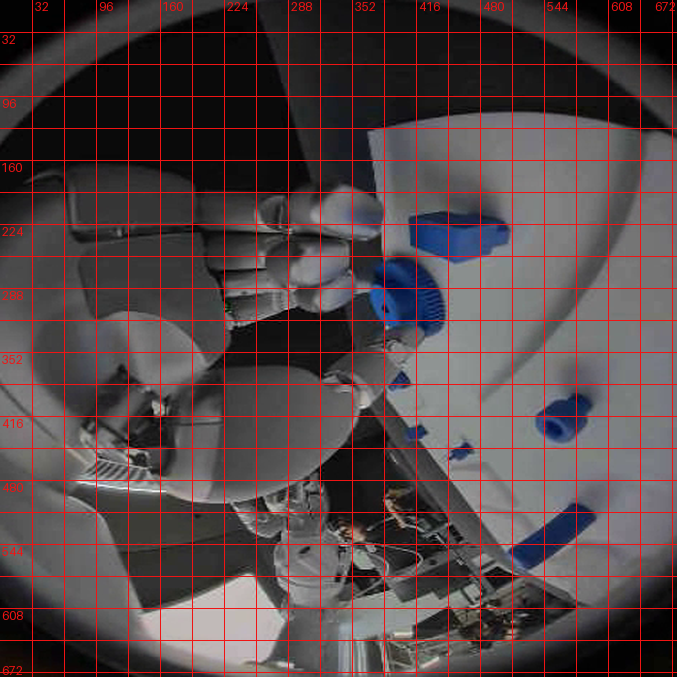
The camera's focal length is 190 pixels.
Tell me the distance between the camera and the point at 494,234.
The depth is 5.3 centimetres.
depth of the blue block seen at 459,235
Approximately 4.9 centimetres.
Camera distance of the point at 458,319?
Somewhere near 10.8 centimetres.
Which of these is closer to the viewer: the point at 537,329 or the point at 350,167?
The point at 537,329 is nearer the lens.
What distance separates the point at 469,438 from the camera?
I'd say 15.4 centimetres.
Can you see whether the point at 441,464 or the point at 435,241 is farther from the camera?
The point at 441,464, by depth.
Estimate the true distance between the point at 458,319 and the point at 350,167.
approx 13.1 centimetres
